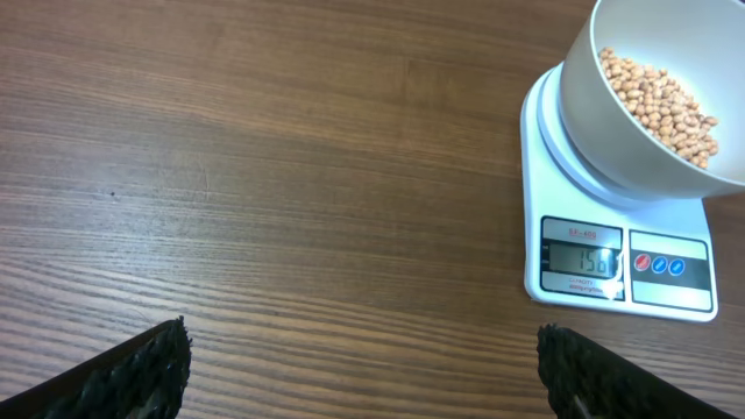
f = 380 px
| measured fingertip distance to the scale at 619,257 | 0.261 meters |
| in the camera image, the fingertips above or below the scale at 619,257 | below |
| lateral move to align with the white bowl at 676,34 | 0.242 meters right |
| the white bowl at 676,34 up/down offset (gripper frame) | 0.067 meters up |
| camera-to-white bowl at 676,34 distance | 0.297 meters |
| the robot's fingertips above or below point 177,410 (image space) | above |
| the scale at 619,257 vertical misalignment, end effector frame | 0.083 meters down |
